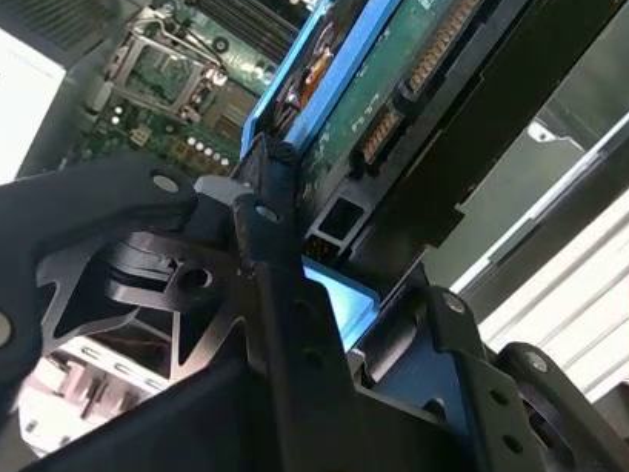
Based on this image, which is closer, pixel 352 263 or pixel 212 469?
pixel 212 469

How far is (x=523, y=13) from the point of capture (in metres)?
0.105

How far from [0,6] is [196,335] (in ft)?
0.879

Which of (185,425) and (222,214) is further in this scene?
(222,214)

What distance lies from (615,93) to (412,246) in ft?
0.897

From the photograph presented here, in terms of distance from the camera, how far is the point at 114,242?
0.100 meters

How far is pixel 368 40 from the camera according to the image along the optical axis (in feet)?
0.442

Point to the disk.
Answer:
(435,45)

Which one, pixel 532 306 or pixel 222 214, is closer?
pixel 222 214

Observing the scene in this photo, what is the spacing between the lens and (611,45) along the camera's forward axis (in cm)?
37.5

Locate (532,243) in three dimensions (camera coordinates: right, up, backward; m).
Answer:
(0.113, -0.004, -0.321)

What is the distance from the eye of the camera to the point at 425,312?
0.124 meters

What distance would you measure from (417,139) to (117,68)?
34.2cm

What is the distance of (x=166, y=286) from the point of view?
0.106m

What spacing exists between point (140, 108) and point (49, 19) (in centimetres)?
12.5

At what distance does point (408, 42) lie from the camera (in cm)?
11.8

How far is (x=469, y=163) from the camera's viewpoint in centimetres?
11.9

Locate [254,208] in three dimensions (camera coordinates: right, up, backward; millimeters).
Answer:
(-12, 5, -117)
